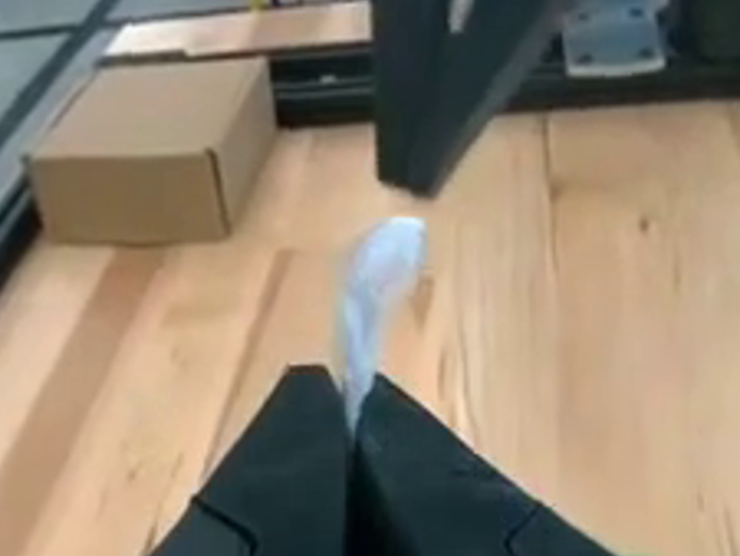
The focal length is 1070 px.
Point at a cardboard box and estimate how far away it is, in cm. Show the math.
Location: (146, 162)
Edges: (27, 161), (267, 148)
Size in the image = √((267 - 27)² + (161 - 148)²) = 240 px
True size ≈ 12.7 cm
Distance from the camera = focal length × true size / size in the image = 1070 × 12.7 / 240 = 56.6 cm
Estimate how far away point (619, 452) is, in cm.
37.6
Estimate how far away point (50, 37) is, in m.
2.88
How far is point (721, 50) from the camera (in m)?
0.55
